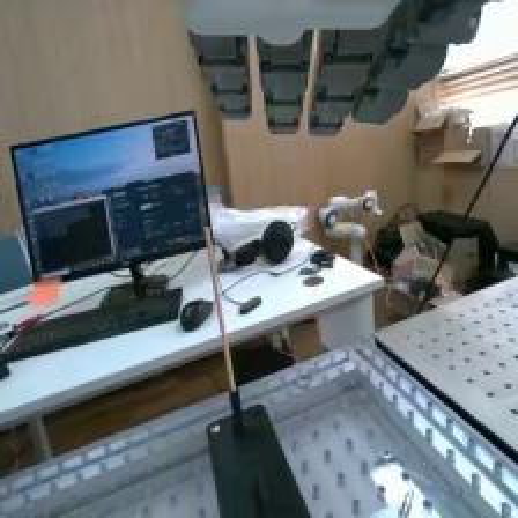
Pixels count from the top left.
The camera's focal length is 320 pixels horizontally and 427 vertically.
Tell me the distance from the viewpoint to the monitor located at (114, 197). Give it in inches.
38.4 inches
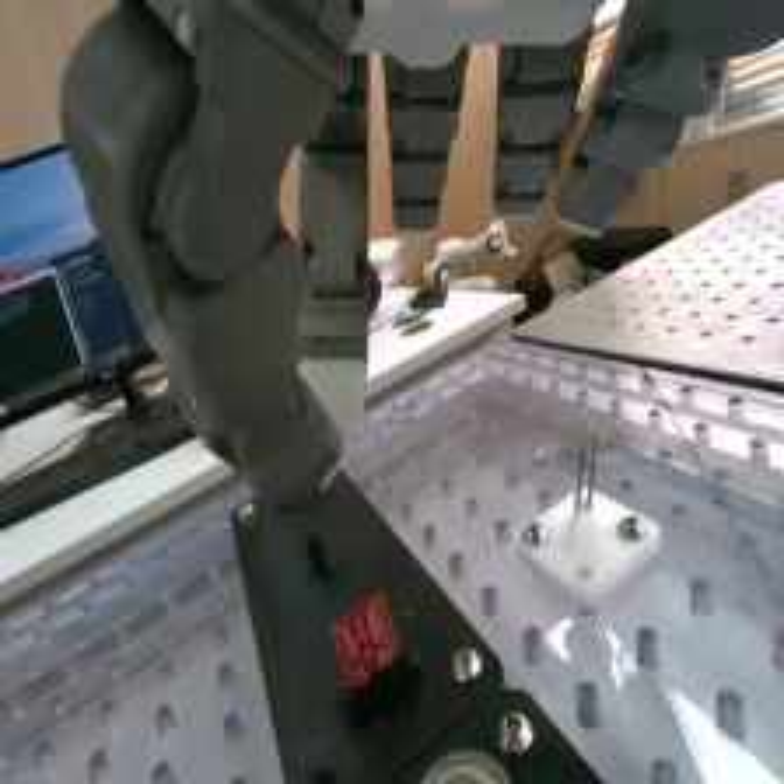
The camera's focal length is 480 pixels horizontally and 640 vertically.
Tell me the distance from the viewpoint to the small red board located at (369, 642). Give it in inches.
6.1 inches
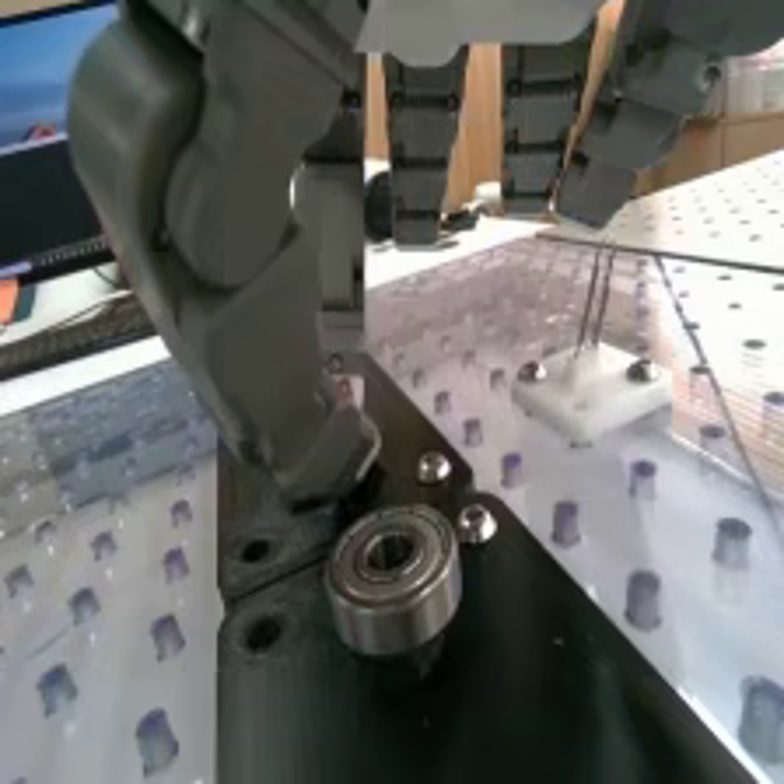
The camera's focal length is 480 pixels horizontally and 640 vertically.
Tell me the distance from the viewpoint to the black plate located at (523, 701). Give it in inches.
3.0 inches
